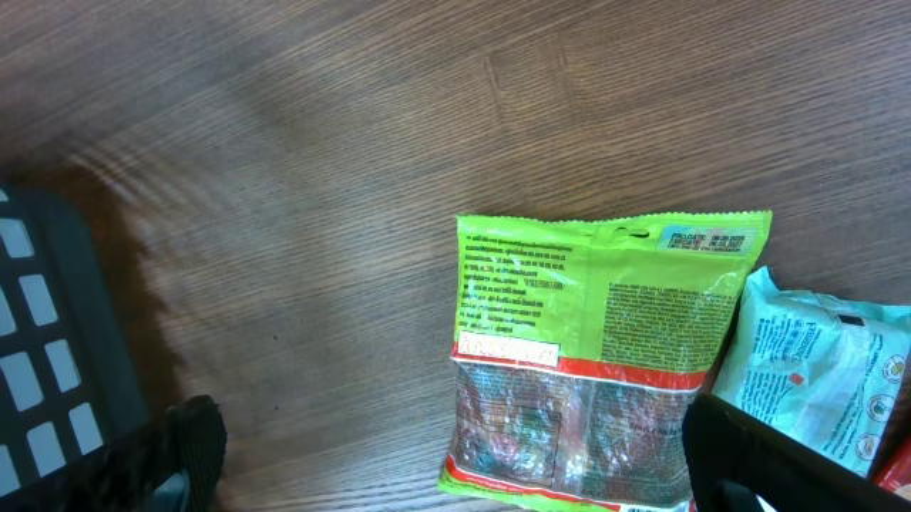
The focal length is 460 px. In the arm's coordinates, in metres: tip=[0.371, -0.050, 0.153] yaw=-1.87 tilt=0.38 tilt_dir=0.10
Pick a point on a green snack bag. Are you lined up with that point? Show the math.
Green snack bag: at (599, 299)
Spot straight below the gripper: (497, 298)
Error right in the image: about 0.049 m
Error up in the image: about 0.001 m
Image right, in the arm's axes = (cos(yaw), sin(yaw)) = (cos(-1.87), sin(-1.87)) = (-0.295, -0.956)
Image up, in the arm's axes = (-sin(yaw), cos(yaw)) = (0.956, -0.295)
Move = error right * image right + error up * image up = 0.049 * (-0.295, -0.956) + 0.001 * (0.956, -0.295) = (-0.013, -0.047) m
Target = tip + move = (0.371, -0.050) + (-0.013, -0.047) = (0.358, -0.097) m
Length of the move = sqrt((-0.013)^2 + (-0.047)^2) = 0.049 m
Lined up (within 0.02 m)? 0.049 >= 0.02, so no
